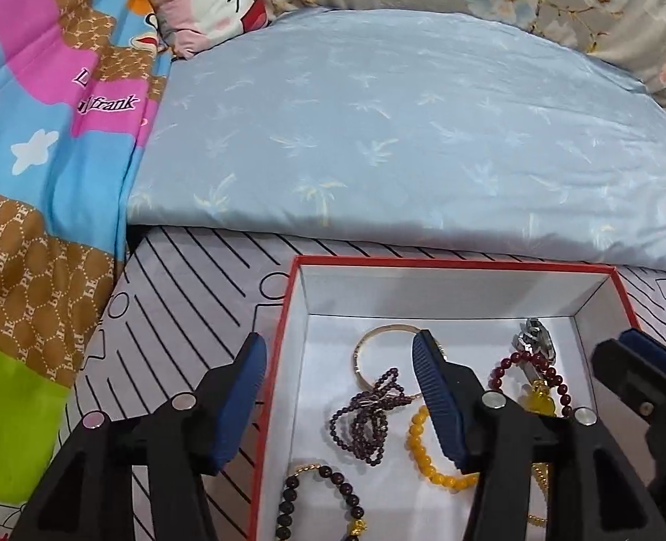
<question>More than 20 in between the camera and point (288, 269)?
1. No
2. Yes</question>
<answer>1. No</answer>
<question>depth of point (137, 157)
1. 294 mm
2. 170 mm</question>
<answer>1. 294 mm</answer>
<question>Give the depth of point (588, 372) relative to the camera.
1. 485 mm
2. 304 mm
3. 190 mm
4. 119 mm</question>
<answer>3. 190 mm</answer>
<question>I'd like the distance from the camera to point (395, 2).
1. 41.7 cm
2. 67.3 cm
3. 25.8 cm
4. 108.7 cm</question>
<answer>2. 67.3 cm</answer>
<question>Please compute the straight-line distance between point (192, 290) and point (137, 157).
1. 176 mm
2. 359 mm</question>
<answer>1. 176 mm</answer>
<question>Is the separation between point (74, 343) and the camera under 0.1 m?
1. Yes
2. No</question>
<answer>2. No</answer>
